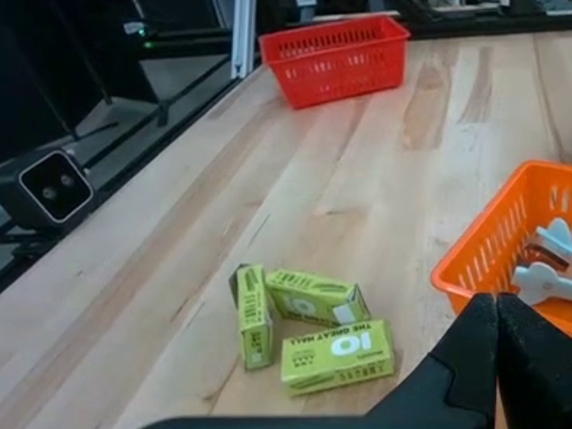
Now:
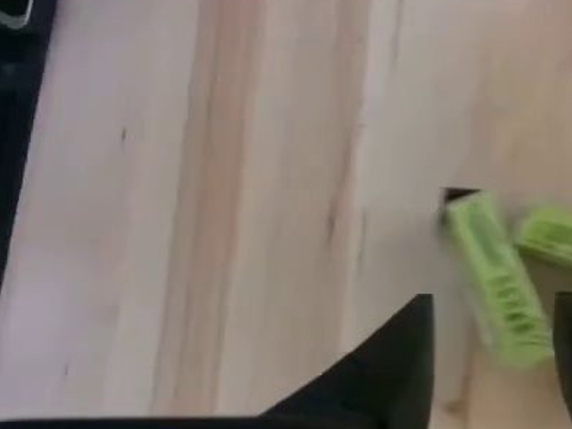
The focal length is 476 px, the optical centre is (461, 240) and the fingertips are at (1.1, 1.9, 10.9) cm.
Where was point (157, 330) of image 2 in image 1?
[32, 366]
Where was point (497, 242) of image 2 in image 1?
[254, 282]
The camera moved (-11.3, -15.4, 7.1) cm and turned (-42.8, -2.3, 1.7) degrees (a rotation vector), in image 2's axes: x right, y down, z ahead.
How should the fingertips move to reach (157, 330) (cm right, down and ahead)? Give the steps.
In image 1: (32, 366)
Lens distortion: small
Corrected for the turn = (32, 366) rotated by (42.8, 2.3, -1.7) degrees = (31, 4)
Disparity in y = 4 − 330 = -326 px
Pixels from centre = 4 − 240 = -236 px
Depth = (focal length × move down − pixels from centre × move ahead) / disparity = (476 × (-15.4) − (-236) × 7.1) / (-326) = (-7330.4 − (-1675.6)) / (-326) = -5654.8 / (-326) = 17.3 cm
Right of the camera ≈ -11.2 cm
Down from the camera ≈ 3.3 cm
Offset = (right, down, depth) − fingertips = (-11.2, 3.3, 17.3) − (1.1, 1.9, 10.9) = (-12.3, 1.4, 6.4) cm
Would closing now pinch that exact spot? no
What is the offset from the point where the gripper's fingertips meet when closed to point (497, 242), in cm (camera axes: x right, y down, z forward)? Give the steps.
In image 1: (254, 282)
Lens distortion: small
Corrected for the turn = (254, 282) rotated by (42.8, 2.3, -1.7) degrees = (224, -117)
Disparity in y = -117 − 242 = -359 px
Pixels from centre = -117 − 240 = -357 px
Depth = (focal length × move down − pixels from centre × move ahead) / disparity = (476 × (-15.4) − (-357) × 7.1) / (-359) = (-7330.4 − (-2534.7)) / (-359) = -4795.7 / (-359) = 13.4 cm
Right of the camera = (x − centre x) × depth / focal length = (497 − 461) × 13.4 / 476 = 1.0 cm
Down from the camera = (y − centre y) × depth / focal length = (242 − 240) × 13.4 / 476 = 0.1 cm
Offset = (right, down, depth) − fingertips = (1.0, 0.1, 13.4) − (1.1, 1.9, 10.9) = (-0.1, -1.8, 2.5) cm
Would closing now pinch that exact spot? no
